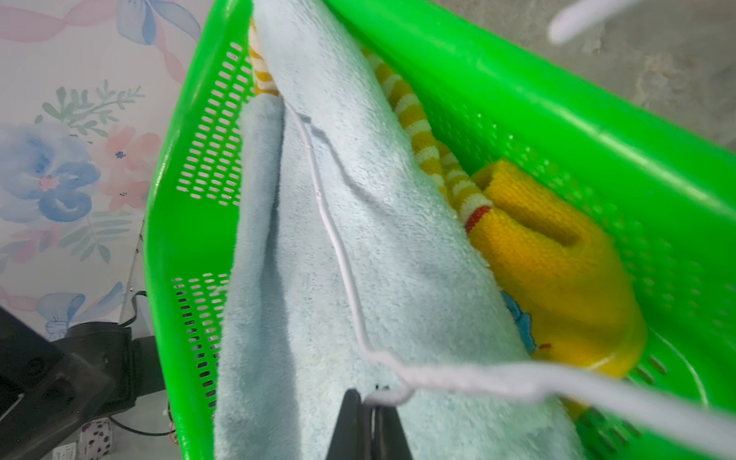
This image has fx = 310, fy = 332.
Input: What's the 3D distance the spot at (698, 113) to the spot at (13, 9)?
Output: 67.2 cm
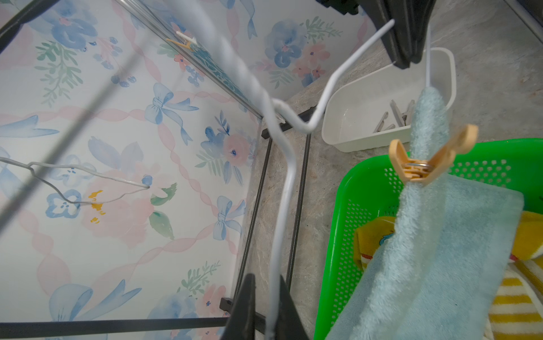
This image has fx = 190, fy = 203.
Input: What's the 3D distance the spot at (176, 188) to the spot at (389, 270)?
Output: 58.6 cm
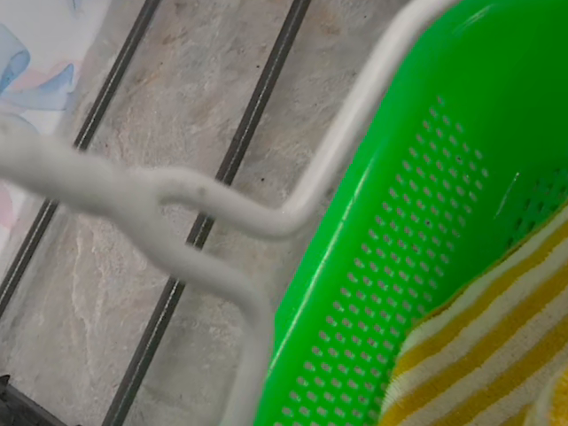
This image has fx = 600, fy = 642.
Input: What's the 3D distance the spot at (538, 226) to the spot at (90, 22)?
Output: 53.1 cm
